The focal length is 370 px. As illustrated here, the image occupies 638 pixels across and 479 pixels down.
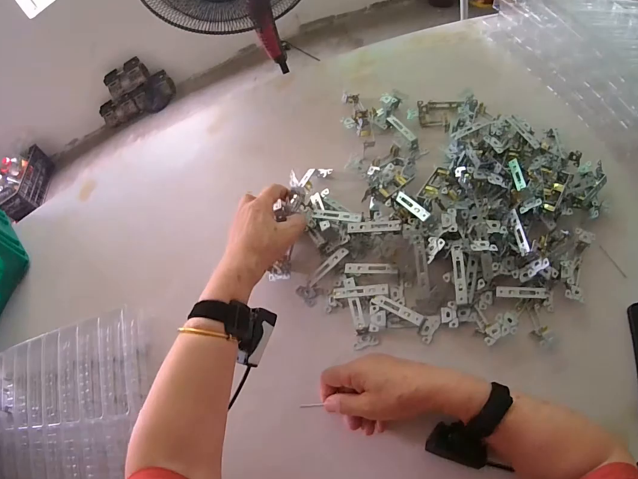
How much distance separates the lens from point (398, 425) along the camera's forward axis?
1.240ft

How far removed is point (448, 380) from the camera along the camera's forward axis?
1.081 feet

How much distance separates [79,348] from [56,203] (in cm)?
47.2

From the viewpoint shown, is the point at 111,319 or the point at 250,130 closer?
the point at 111,319

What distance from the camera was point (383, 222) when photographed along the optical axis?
470mm

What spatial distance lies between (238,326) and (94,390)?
1.071 ft

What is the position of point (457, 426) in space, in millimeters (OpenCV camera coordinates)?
(145, 192, 329)

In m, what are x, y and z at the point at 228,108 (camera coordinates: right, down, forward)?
(-0.202, -0.293, 0.779)

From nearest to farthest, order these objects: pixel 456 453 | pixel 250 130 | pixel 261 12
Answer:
pixel 456 453 < pixel 250 130 < pixel 261 12

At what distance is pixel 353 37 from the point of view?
2.05 m

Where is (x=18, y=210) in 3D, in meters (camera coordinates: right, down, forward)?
(-2.297, -0.242, 2.145)

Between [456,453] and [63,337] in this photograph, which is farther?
[63,337]

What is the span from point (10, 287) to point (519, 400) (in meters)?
1.04

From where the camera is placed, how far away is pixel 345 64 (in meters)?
0.73

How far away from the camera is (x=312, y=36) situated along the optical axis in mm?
2137

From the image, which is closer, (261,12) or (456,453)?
(456,453)

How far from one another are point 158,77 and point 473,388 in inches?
103.24

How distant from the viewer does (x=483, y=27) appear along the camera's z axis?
70.3 cm

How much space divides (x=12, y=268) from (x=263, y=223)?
738 millimetres

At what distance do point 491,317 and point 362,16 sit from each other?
2.39 meters

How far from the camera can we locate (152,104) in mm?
2311

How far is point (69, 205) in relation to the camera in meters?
0.75

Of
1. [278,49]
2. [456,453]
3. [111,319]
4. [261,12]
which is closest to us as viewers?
[456,453]
